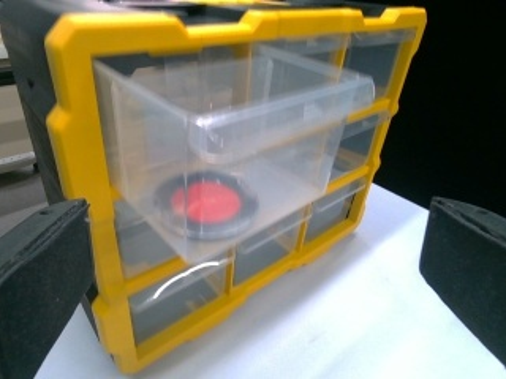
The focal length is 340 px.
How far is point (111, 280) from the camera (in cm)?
25.6
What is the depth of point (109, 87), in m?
0.17
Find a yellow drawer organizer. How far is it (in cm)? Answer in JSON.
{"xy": [166, 296], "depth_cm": 30.4}
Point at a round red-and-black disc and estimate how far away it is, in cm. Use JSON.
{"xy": [204, 201], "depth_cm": 16.8}
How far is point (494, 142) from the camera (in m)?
0.80
